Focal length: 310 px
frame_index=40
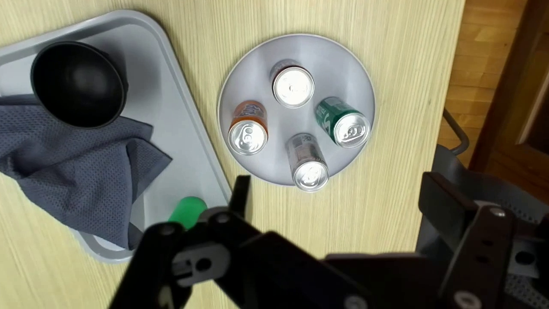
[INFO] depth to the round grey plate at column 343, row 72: 51.1 centimetres.
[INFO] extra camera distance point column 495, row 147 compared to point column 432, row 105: 74.9 centimetres.
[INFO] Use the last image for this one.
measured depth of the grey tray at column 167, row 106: 51.4 centimetres.
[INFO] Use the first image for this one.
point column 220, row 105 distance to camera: 50.9 centimetres.
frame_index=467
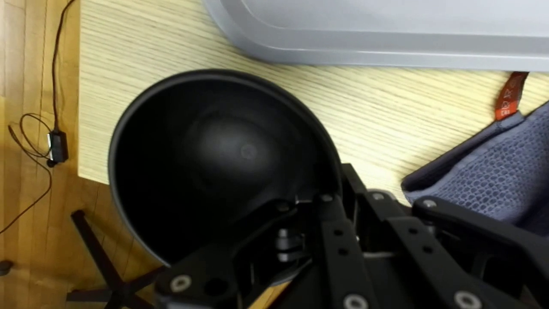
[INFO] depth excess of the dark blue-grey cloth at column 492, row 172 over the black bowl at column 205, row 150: 5.3 centimetres.
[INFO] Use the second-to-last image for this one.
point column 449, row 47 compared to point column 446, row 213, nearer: Point column 446, row 213.
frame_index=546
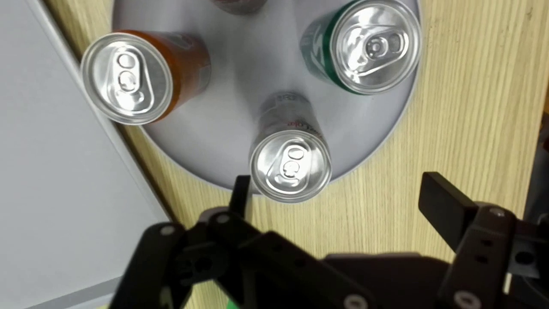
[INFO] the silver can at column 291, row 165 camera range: 20.5 centimetres.
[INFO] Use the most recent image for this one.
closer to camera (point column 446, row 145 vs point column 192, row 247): Point column 192, row 247.
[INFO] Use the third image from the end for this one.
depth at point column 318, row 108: 51.4 centimetres.
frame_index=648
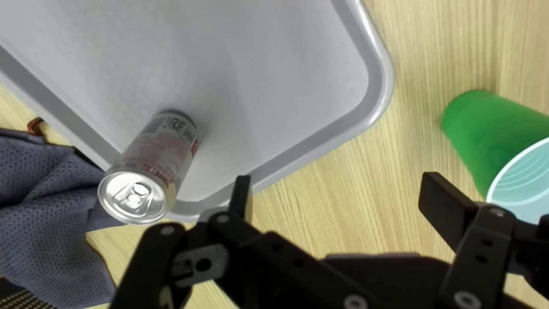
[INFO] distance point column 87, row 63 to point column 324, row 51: 22.2 centimetres.
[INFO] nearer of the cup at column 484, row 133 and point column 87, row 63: The cup at column 484, row 133.
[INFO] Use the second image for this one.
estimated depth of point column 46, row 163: 115.8 centimetres.
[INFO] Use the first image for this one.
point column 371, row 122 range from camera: 54.0 centimetres.
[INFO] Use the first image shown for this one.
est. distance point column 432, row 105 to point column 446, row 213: 47.1 centimetres.
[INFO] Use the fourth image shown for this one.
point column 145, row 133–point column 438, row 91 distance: 28.1 centimetres.
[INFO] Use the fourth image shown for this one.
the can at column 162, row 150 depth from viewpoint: 26.1 centimetres.
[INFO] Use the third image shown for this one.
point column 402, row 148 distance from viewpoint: 31.6 centimetres.
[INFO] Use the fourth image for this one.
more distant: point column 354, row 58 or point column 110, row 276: Point column 110, row 276.
